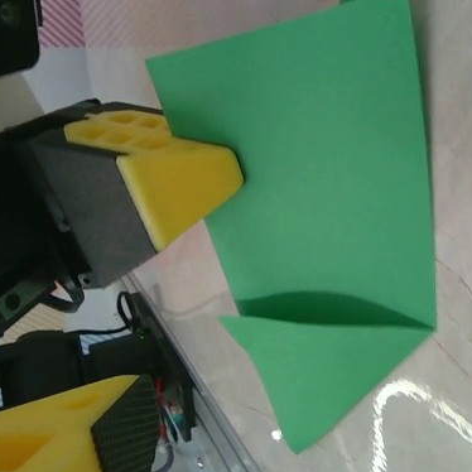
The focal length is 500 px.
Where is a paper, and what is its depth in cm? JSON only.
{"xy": [317, 186], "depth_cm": 16.4}
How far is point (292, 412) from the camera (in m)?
0.221
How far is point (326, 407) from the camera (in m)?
0.204
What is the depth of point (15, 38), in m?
0.178
